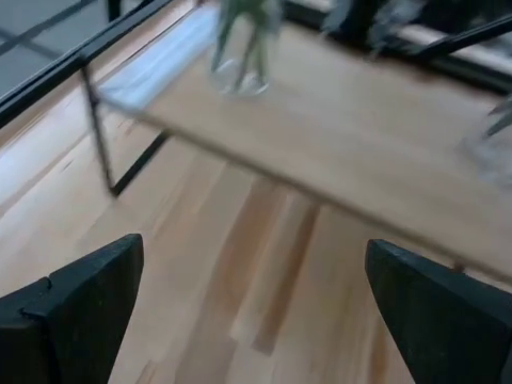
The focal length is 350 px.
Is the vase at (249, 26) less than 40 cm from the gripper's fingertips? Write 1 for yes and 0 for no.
1
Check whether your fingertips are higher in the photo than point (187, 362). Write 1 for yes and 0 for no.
1
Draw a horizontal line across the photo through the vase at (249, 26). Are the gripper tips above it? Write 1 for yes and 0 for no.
0
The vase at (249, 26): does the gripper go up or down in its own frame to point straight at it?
up
